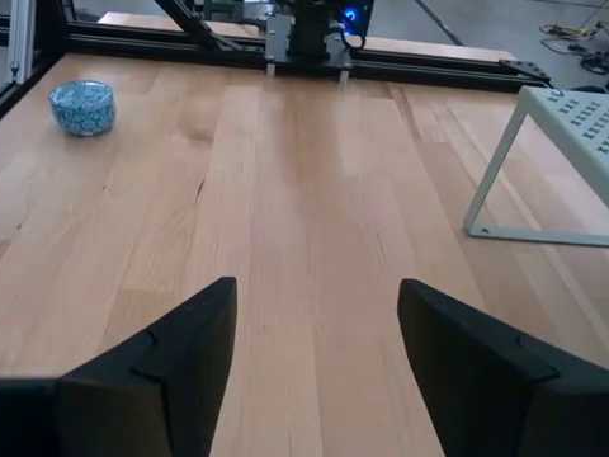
### I need to know which of the spot at x=392, y=86 and the spot at x=199, y=320 is farther from the camera.
A: the spot at x=199, y=320
B: the spot at x=392, y=86
B

### I need to know which of the spot at x=491, y=57 and the spot at x=386, y=288 is farther from the camera.
A: the spot at x=386, y=288
B: the spot at x=491, y=57
B

### I need to know which of the spot at x=297, y=61 and the spot at x=369, y=438 is farther from the camera.
A: the spot at x=297, y=61
B: the spot at x=369, y=438
A

### I'd like the distance from the camera to the spot at x=264, y=168.
A: 153 mm
B: 427 mm
C: 256 mm
B

